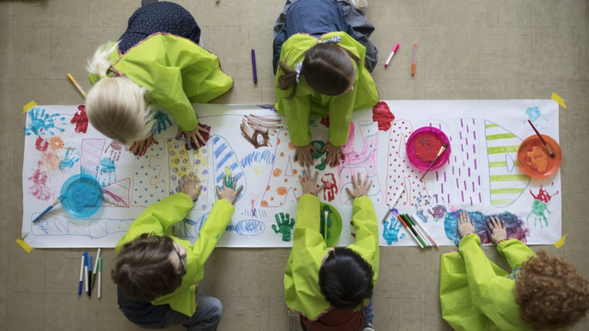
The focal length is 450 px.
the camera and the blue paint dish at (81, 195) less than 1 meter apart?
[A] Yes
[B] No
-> [B] No
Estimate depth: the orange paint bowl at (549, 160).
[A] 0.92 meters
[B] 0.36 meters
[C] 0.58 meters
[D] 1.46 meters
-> [D] 1.46 meters
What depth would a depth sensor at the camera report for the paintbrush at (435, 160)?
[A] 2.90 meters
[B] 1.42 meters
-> [B] 1.42 meters
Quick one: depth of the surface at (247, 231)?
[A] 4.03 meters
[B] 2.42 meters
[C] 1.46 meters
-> [C] 1.46 meters
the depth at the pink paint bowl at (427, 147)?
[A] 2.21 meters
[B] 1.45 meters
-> [B] 1.45 meters
